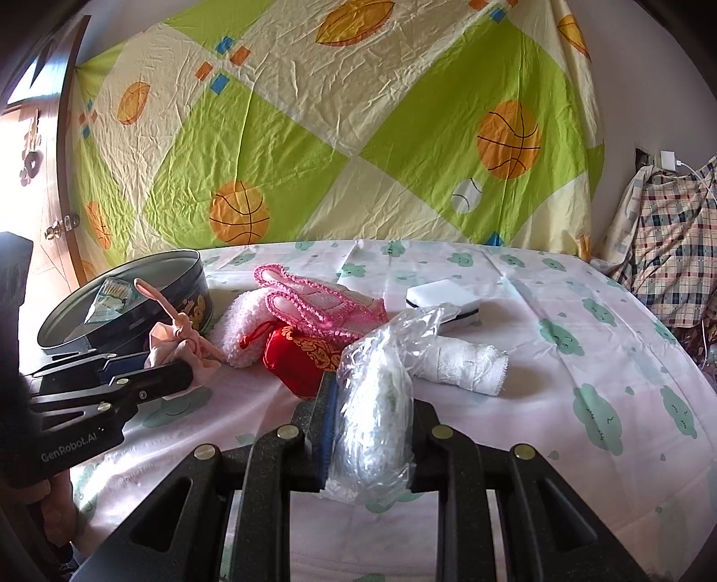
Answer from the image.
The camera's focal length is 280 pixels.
**Which object has the greater depth, pixel (156, 157) or pixel (585, 304)? Format: JSON**
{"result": "pixel (156, 157)"}

**How far from the camera would you say pixel (471, 86) is in inches? Format: JSON**
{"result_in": 13.5}

**What is the depth value of pixel (186, 117) in inches? Format: JSON**
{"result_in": 15.3}

**If you measured from the camera, would pixel (337, 149) or pixel (583, 415) be closer? Format: JSON**
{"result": "pixel (583, 415)"}

**What is the distance between the camera and pixel (448, 263) in inches? Format: JSON**
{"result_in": 16.4}

